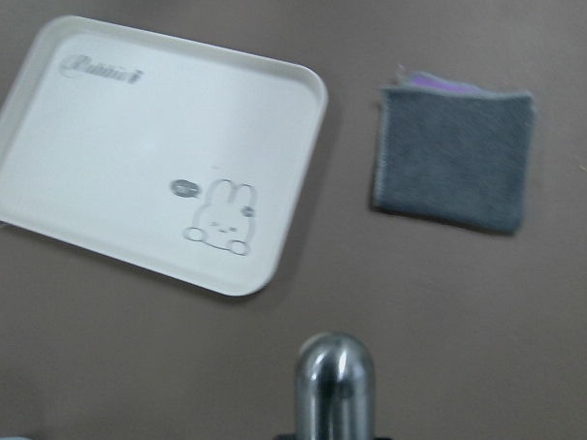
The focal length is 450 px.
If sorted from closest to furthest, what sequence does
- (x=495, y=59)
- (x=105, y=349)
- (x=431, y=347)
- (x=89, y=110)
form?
(x=431, y=347)
(x=105, y=349)
(x=495, y=59)
(x=89, y=110)

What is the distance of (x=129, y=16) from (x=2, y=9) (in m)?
0.153

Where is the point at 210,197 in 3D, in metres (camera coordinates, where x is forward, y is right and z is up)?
(0.407, -0.076, 0.021)

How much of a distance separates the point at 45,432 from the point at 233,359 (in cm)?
16.9

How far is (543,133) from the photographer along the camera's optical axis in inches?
15.24

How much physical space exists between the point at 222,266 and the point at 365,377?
0.863ft

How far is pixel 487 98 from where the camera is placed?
39.1 centimetres

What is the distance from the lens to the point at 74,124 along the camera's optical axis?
0.443 m

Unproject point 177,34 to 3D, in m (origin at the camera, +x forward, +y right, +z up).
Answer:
(0.457, -0.119, 0.190)

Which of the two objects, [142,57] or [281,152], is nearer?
[281,152]

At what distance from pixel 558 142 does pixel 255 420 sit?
1.126 ft

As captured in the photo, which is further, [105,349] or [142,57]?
[142,57]

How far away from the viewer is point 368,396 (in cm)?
14.0

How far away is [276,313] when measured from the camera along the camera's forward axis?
0.376 metres

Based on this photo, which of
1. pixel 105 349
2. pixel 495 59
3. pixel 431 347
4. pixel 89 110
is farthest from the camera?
pixel 89 110

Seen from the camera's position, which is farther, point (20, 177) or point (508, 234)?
point (20, 177)

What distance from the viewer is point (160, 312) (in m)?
0.387

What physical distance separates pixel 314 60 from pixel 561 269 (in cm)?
28.4

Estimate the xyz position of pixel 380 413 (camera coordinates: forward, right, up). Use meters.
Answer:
(0.347, 0.067, -0.150)

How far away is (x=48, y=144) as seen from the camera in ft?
1.445

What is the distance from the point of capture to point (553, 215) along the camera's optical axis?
36.9 cm

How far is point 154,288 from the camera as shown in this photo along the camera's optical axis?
39.3cm

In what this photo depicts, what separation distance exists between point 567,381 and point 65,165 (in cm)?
47.1
